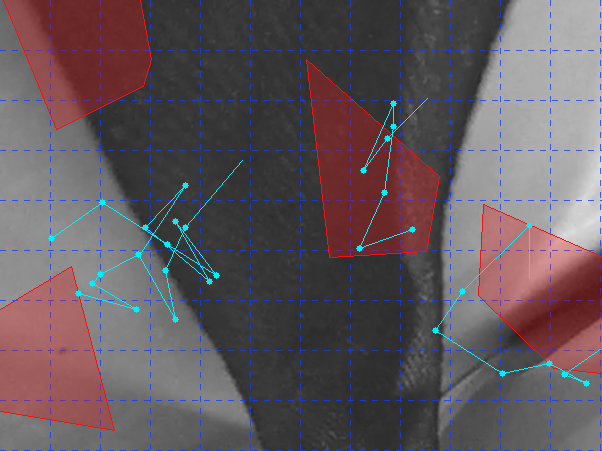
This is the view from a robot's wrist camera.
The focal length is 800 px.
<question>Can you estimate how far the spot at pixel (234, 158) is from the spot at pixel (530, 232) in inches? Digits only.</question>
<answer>1.5</answer>
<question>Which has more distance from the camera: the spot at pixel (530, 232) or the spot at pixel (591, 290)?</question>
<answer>spot at pixel (591, 290)</answer>
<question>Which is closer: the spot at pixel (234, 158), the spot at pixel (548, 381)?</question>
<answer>spot at pixel (234, 158)</answer>
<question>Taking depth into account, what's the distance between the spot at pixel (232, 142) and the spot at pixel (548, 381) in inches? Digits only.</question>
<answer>2.3</answer>
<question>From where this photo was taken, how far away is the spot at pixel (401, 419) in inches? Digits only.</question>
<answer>2.5</answer>
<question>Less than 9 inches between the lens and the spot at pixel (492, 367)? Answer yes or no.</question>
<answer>Yes</answer>
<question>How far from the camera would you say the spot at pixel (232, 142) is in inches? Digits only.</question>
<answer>1.8</answer>
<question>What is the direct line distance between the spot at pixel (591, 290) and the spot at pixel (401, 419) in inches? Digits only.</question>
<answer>2.3</answer>
